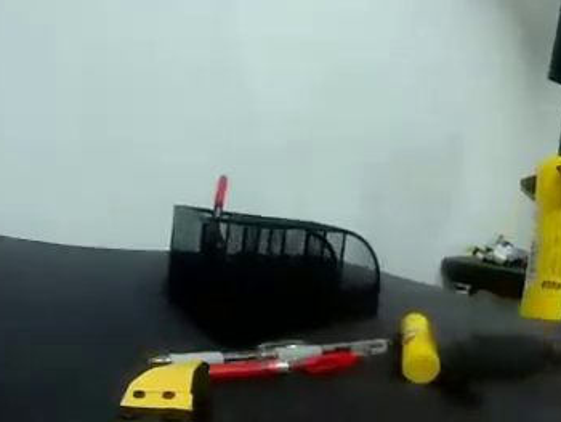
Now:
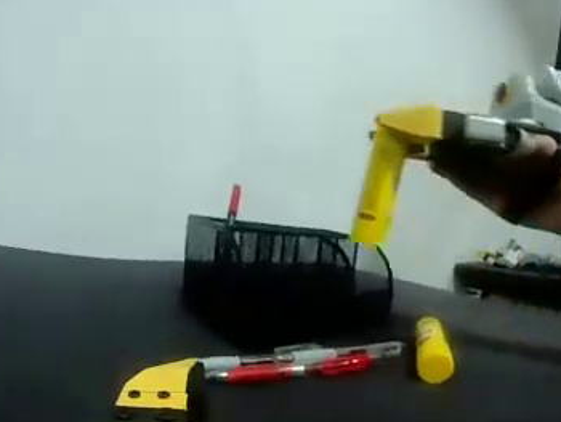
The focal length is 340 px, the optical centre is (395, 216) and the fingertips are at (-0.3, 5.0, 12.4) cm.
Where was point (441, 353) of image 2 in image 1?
[427, 353]
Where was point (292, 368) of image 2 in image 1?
[277, 364]
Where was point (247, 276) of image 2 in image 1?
[232, 268]
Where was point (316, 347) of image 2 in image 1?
[301, 343]
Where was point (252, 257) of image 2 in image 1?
[238, 249]
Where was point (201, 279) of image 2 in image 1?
[186, 271]
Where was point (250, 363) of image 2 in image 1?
[234, 359]
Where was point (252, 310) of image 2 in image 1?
[236, 303]
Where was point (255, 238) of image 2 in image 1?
[242, 230]
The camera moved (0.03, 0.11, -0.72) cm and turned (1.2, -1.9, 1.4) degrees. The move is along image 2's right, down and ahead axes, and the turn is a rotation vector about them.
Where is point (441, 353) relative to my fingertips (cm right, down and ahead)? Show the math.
Match in image 1: (427, 353)
Lens distortion: small
With the camera's turn undone = (427, 353) rotated by (-1.2, 1.9, -1.4) degrees = (442, 361)
Disparity in y = 361 − 353 = 8 px, too small to triangulate
Estimated depth ≈ 24.7 cm
Right of the camera ≈ 3.6 cm
Down from the camera ≈ 10.7 cm
Offset = (right, down, depth) − fingertips = (3.6, 10.7, 24.7) − (-0.3, 5.0, 12.4) = (3.9, 5.7, 12.3) cm
Between the fingers? no
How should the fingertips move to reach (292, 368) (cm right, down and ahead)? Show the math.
Match in image 1: (277, 364)
Lens distortion: too large to triangulate
Estimated depth ≈ 21.6 cm
Right of the camera ≈ -7.3 cm
Down from the camera ≈ 10.8 cm
Offset = (right, down, depth) − fingertips = (-7.3, 10.8, 21.6) − (-0.3, 5.0, 12.4) = (-7.0, 5.8, 9.2) cm
Between the fingers? no
